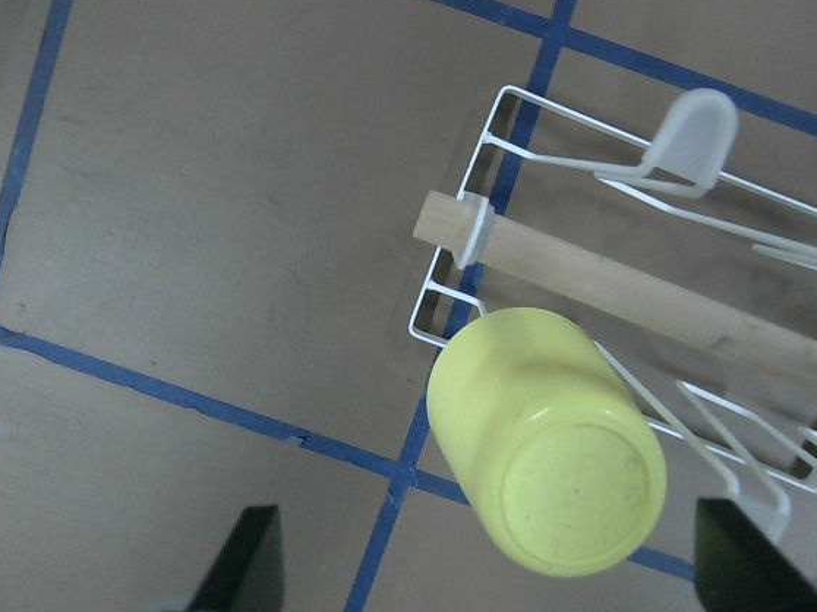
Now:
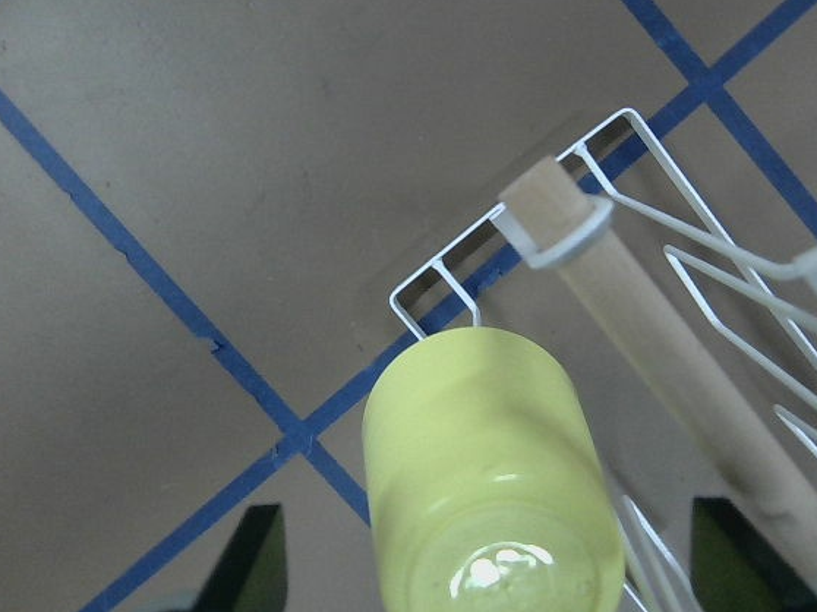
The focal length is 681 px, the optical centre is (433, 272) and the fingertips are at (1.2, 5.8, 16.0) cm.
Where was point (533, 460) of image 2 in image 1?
[550, 394]
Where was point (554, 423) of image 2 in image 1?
[557, 361]
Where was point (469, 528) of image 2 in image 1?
[528, 464]
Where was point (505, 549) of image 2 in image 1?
[561, 465]
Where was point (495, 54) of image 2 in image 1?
[384, 103]
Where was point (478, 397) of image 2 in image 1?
[495, 370]
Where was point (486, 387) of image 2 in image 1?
[499, 360]
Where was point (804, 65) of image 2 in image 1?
out of view
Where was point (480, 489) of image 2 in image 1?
[522, 432]
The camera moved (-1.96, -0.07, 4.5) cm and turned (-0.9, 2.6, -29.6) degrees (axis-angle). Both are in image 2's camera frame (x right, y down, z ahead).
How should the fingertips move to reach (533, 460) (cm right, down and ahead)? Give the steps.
Same point in image 1: (550, 394)
Lens distortion: small
Corrected for the turn = (550, 394) rotated by (0.9, -2.6, 29.6) degrees = (447, 417)
Shift in x = 447 - 533 = -86 px
Pixels from centre = 447 - 433 = 14 px
Depth = (focal length · move right - pixels from centre · move ahead) / shift = (681 · (-1.96) - 14 · 4.5) / (-86) = (-1334.76 - 63) / (-86) = -1397.76 / (-86) = 16.3 cm
Right of the camera = (x - centre x) · depth / focal length = (533 - 433) · 16.3 / 681 = 2.4 cm
Down from the camera = (y - centre y) · depth / focal length = (460 - 272) · 16.3 / 681 = 4.5 cm
From the fingertips = (right, down, depth) - fingertips = (2.4, 4.5, 16.3) - (1.2, 5.8, 16.0) = (1.2, -1.3, 0.3) cm
Between the fingers? maybe
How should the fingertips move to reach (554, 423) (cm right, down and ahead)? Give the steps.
Same point in image 1: (557, 361)
Lens distortion: small
Corrected for the turn = (557, 361) rotated by (0.9, -2.6, 29.6) degrees = (470, 392)
Shift in x = 470 - 554 = -84 px
Pixels from centre = 470 - 433 = 37 px
Depth = (focal length · move right - pixels from centre · move ahead) / shift = (681 · (-1.96) - 37 · 4.5) / (-84) = (-1334.76 - 166.5) / (-84) = -1501.26 / (-84) = 17.9 cm
Right of the camera = (x - centre x) · depth / focal length = (554 - 433) · 17.9 / 681 = 3.2 cm
Down from the camera = (y - centre y) · depth / focal length = (423 - 272) · 17.9 / 681 = 4.0 cm
From the fingertips = (right, down, depth) - fingertips = (3.2, 4.0, 17.9) - (1.2, 5.8, 16.0) = (2.0, -1.8, 1.9) cm
Between the fingers? no
